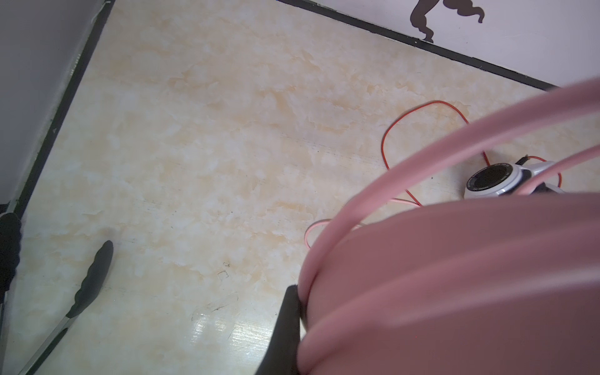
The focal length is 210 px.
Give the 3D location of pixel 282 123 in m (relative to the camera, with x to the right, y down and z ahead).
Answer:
(-0.037, -0.091, 0.371)

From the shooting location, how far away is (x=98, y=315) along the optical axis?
29.0 cm

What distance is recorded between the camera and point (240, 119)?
0.362m

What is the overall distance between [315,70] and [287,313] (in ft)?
1.312

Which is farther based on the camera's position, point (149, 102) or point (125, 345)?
point (149, 102)

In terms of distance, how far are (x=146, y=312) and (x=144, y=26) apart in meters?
0.432

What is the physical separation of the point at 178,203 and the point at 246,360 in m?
0.241

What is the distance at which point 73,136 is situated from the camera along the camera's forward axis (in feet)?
1.048

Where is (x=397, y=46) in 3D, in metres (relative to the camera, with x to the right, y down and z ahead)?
(0.194, -0.253, 0.432)

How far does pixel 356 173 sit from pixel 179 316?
34.5cm

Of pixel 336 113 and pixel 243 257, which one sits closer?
pixel 243 257

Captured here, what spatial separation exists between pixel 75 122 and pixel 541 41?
86.5 centimetres

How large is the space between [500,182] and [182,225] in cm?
49.8

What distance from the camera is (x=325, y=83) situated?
395mm

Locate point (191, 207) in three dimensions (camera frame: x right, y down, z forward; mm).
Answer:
(-175, 43, 328)

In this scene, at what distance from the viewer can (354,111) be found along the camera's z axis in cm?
39.6

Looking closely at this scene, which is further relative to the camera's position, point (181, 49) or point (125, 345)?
point (181, 49)

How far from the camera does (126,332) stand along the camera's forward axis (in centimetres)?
29.2

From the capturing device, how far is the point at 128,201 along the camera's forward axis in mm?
317

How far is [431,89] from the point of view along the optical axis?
1.405 feet

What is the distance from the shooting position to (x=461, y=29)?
43.6 centimetres
